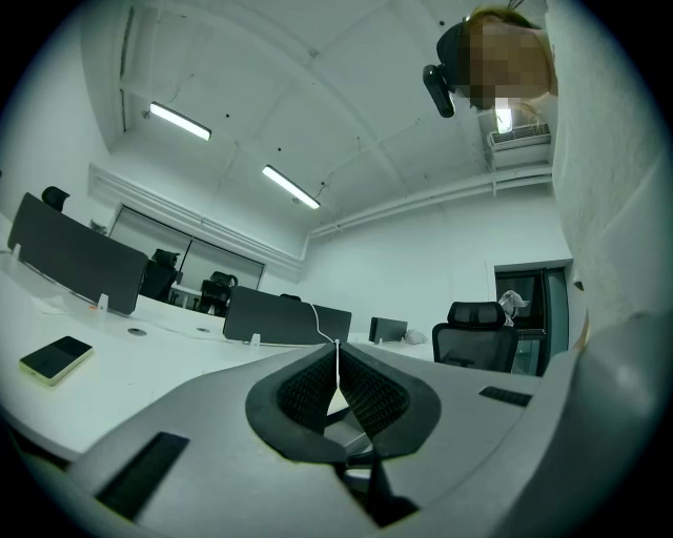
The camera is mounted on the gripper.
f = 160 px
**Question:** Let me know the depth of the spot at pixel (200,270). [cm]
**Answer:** Approximately 285.8 cm

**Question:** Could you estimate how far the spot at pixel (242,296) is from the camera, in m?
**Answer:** Approximately 0.627 m

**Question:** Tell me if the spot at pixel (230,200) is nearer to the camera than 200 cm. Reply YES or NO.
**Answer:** NO

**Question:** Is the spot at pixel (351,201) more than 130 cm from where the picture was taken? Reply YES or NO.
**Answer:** YES

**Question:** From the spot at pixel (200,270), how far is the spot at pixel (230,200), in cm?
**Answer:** Approximately 168.4 cm

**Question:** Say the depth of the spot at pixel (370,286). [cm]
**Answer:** Approximately 274.1 cm

